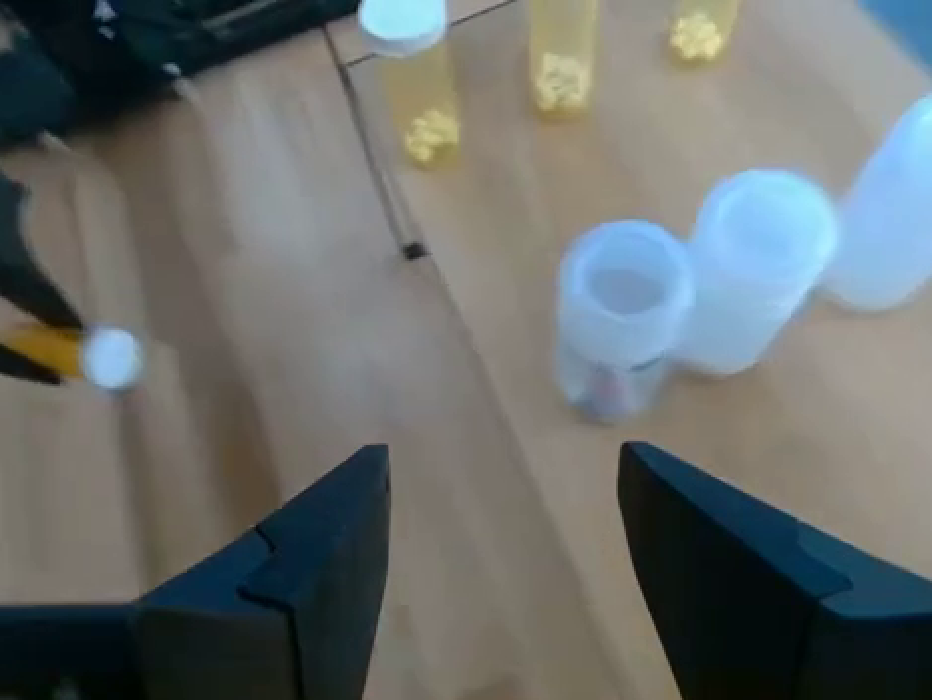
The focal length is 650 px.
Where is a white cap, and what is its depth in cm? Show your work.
Pixel: (404, 40)
Opposite edges: (360, 28), (446, 28)
Size in the image = 446 − 360 = 86 px
Actual size ≈ 2.6 cm
Distance = focal length × actual size / size in the image = 650 × 2.6 / 86 = 19.7 cm
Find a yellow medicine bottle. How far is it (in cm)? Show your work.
Pixel: (422, 90)
Opposite edges: (383, 85), (452, 77)
Size in the image = √((452 − 383)² + (85 − 77)²) = 69 px
Actual size ≈ 2.3 cm
Distance = focal length × actual size / size in the image = 650 × 2.3 / 69 = 21.7 cm
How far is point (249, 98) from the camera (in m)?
0.48
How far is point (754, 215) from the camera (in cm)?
15.4
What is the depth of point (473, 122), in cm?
25.4
